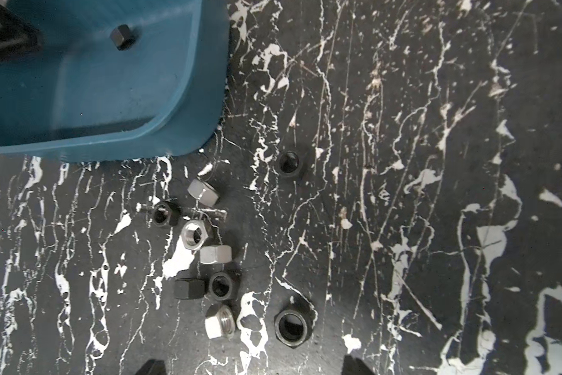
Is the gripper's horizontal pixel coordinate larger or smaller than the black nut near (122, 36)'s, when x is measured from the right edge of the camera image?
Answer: Smaller
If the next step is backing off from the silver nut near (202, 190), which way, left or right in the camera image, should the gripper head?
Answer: Right
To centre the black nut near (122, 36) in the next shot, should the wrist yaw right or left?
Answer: Left
